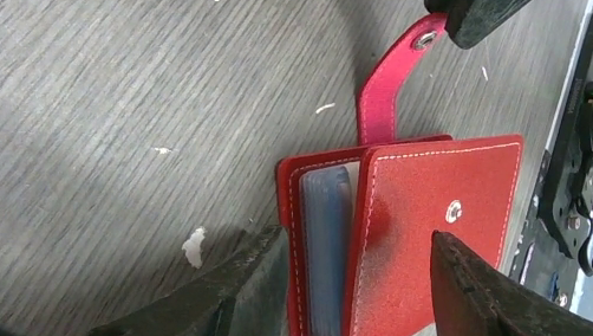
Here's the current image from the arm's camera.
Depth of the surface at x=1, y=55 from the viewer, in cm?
11.0 cm.
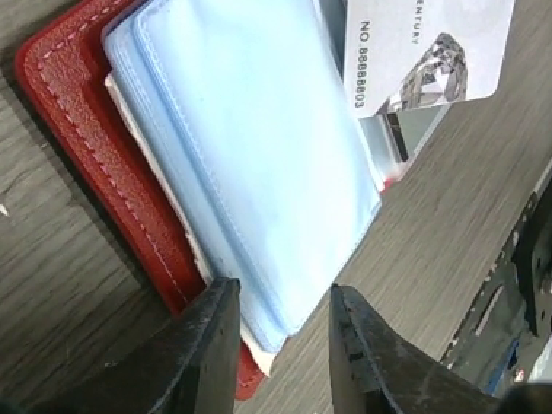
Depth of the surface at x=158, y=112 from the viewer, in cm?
12.3 cm.
